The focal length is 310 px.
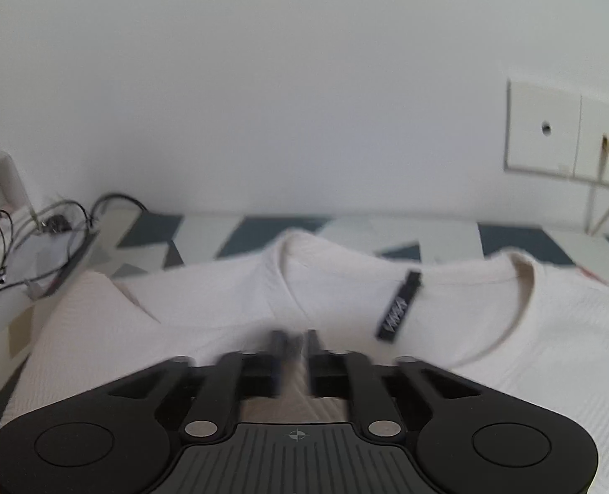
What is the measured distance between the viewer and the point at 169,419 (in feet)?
0.199

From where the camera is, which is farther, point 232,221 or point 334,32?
point 232,221

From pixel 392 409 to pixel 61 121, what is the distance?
1.823ft

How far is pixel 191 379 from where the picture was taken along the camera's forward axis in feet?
0.255

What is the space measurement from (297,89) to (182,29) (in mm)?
148

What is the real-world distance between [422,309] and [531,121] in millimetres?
223

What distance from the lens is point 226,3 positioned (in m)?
0.234

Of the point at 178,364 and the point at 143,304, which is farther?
the point at 143,304

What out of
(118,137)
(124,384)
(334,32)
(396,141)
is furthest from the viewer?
(118,137)

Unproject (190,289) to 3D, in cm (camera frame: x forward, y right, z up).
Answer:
(27.5, -10.5, -3.9)

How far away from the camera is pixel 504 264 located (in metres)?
0.232

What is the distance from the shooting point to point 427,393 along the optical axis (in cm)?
6.7

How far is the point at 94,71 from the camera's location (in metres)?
0.297

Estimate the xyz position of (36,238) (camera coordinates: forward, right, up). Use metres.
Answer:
(0.448, -0.527, 0.026)

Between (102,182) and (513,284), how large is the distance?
0.545 m

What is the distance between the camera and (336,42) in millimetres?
245

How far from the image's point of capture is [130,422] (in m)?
0.051

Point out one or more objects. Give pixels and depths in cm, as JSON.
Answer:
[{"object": "black label", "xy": [398, 307], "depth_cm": 22.3}, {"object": "round neckline", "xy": [525, 282], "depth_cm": 21.0}]
